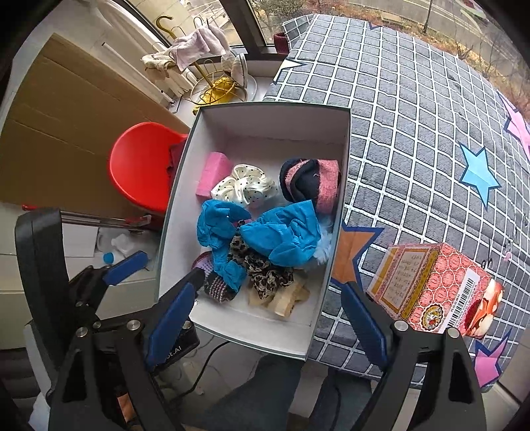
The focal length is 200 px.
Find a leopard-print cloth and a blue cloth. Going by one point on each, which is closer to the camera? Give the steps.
Leopard-print cloth: at (267, 276), depth ~ 22.5 cm
Blue cloth: at (286, 234), depth ~ 19.5 cm
Compare the depths: 19.5 < 22.5
Closer: blue cloth
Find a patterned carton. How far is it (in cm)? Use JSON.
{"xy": [431, 286], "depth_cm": 11.3}
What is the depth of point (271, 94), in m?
0.32
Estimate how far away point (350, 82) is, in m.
0.28
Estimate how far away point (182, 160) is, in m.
0.24
